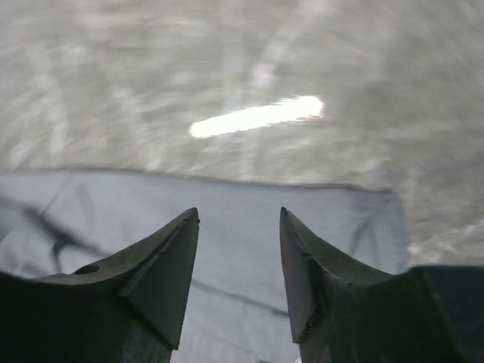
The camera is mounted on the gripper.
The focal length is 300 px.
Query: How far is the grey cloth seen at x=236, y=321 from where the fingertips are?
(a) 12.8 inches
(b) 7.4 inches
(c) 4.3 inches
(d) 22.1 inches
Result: (b) 7.4 inches
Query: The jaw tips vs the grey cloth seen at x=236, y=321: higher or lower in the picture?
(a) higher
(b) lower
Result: (a) higher
